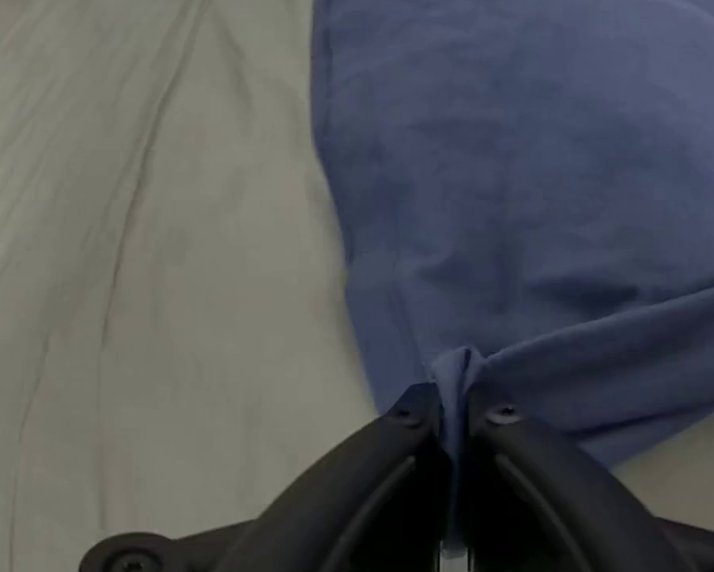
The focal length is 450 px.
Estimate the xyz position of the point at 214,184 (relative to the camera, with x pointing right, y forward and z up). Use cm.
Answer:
(-6.3, 18.8, 4.1)

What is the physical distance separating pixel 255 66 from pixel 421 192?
0.122 meters

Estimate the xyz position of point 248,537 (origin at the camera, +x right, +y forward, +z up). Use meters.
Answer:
(-0.018, 0.063, -0.039)

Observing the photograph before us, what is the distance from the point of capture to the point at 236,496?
138 mm

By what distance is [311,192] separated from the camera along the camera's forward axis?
0.588 feet

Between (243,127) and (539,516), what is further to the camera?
(243,127)

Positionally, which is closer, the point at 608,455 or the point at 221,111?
the point at 608,455

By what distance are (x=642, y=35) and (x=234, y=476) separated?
28.3 cm

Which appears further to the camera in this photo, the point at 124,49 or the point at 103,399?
the point at 124,49

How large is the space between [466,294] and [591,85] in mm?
124

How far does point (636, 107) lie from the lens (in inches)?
6.56

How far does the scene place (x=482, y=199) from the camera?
0.164 meters

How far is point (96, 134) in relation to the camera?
215mm

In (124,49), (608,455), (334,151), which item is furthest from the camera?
(124,49)

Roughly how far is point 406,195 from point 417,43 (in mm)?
98

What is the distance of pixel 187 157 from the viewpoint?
0.646ft

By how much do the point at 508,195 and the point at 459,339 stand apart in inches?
2.47

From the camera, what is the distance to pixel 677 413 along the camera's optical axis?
0.399ft

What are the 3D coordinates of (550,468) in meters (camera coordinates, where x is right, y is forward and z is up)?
(0.032, 0.070, -0.033)

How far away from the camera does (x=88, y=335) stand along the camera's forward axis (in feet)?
0.552

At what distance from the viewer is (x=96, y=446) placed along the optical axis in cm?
15.0

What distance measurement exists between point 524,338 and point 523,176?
68 millimetres

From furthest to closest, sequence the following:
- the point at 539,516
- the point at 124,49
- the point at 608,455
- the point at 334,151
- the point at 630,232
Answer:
1. the point at 124,49
2. the point at 334,151
3. the point at 630,232
4. the point at 608,455
5. the point at 539,516
